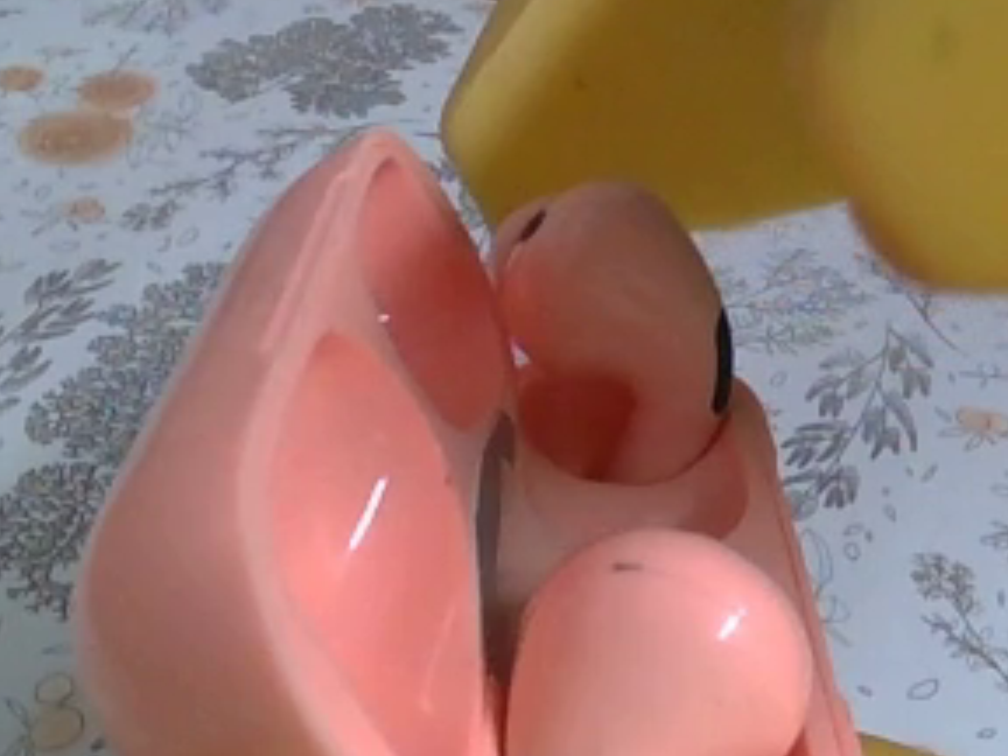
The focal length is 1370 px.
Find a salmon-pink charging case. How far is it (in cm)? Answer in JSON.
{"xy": [334, 526], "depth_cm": 6.4}
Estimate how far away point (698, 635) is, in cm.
6.3
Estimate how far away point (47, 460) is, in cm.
36.0
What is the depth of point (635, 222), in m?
0.10
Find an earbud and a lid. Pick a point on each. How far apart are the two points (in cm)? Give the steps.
Earbud: pixel (659, 691), depth ≈ 6.3 cm
Lid: pixel (278, 621), depth ≈ 5.1 cm
Difference across the image ≈ 1.6 cm
Depth difference = 6.3 - 5.1 = 1.2 cm
Total distance = sqrt(difference across the image^2 + depth difference^2) = sqrt(1.6^2 + 1.2^2) = 2.0 cm
